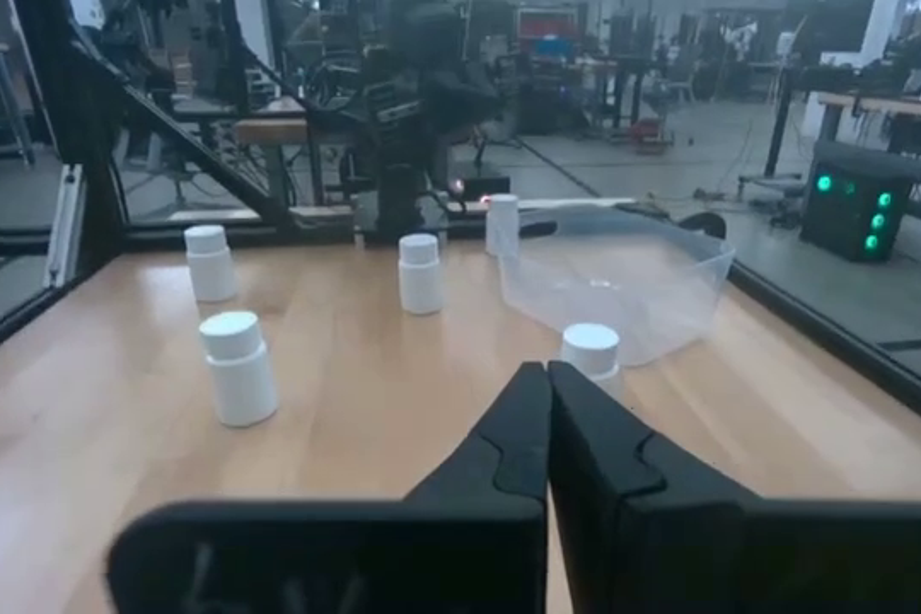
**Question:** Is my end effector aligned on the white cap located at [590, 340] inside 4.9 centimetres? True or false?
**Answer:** False.

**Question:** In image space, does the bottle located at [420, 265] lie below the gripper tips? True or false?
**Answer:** False.

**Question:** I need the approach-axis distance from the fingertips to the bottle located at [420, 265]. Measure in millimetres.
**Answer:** Roughly 395 millimetres.

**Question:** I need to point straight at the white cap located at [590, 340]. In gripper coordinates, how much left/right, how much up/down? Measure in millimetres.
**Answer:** Right 50 millimetres, then down 87 millimetres.

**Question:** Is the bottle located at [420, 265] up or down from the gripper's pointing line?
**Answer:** Down.

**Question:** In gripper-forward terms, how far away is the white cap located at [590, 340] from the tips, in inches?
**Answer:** Roughly 8.8 inches.

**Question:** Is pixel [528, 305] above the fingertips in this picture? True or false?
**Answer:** True.

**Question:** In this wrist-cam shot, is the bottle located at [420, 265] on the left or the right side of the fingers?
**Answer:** Left.

